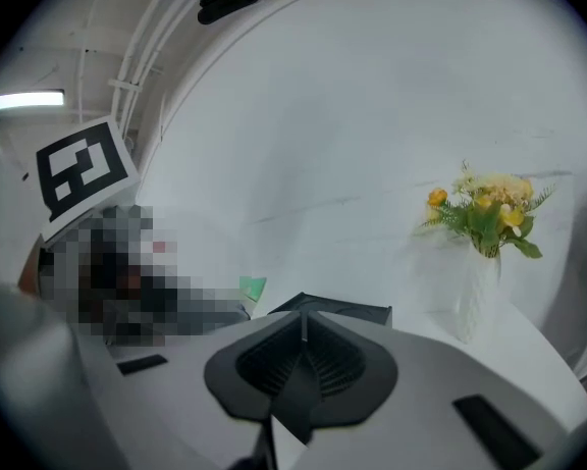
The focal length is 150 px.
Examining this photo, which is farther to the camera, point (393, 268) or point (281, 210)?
point (281, 210)

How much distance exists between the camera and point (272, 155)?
0.470m

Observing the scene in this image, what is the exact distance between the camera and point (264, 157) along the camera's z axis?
0.489 m

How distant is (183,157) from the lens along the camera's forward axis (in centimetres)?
85.6

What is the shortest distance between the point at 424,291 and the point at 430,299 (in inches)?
1.15

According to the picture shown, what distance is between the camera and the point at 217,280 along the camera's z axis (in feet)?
2.509

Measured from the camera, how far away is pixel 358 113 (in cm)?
31.4

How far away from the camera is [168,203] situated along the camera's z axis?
3.596ft

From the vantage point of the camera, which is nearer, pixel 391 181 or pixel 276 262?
pixel 391 181

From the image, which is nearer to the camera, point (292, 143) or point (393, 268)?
point (393, 268)

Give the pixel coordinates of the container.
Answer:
(330,310)

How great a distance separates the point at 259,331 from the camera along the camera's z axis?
7.7cm

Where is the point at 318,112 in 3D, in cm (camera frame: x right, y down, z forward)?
(6.6, -34.9, 36.8)

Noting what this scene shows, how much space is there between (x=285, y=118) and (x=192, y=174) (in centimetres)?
68.0

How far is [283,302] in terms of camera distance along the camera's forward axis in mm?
527

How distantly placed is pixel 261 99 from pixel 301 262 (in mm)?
610

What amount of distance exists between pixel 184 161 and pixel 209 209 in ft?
1.564

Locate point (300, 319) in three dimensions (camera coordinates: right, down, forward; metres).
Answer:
(0.004, 0.058, 0.098)
